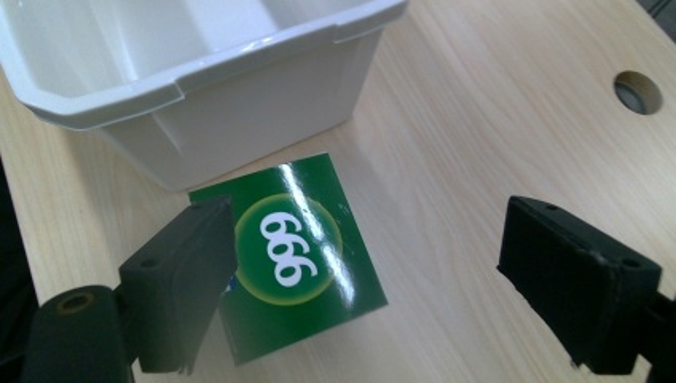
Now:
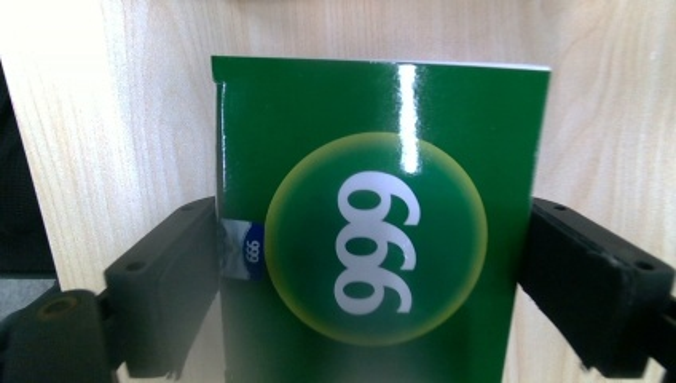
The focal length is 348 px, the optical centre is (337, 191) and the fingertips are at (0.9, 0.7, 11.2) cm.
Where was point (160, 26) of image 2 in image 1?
[141, 219]
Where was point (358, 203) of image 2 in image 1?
[271, 229]
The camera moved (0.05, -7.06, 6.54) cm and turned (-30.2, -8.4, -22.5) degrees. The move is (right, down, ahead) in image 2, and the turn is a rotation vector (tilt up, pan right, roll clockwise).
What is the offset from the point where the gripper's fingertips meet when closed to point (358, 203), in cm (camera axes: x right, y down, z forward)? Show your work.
Match in image 1: (271, 229)
Lens distortion: small
With the camera's turn undone = (271, 229) rotated by (30.2, 8.4, 22.5) degrees = (347, 21)
Disparity in y = 21 - 203 = -182 px
Pixels from centre = 21 - 191 = -170 px
Depth = (focal length * move down - pixels from centre * move ahead) / disparity = (348 * (-7.06) - (-170) * 6.54) / (-182) = (-2456.88 - (-1111.8)) / (-182) = -1345.08 / (-182) = 7.4 cm
Right of the camera = (x - centre x) * depth / focal length = (358 - 337) * 7.4 / 348 = 0.4 cm
Down from the camera = (y - centre y) * depth / focal length = (203 - 191) * 7.4 / 348 = 0.3 cm
From the fingertips = (right, down, depth) - fingertips = (0.4, 0.3, 7.4) - (0.9, 0.7, 11.2) = (-0.5, -0.4, -3.8) cm
Between the fingers? maybe
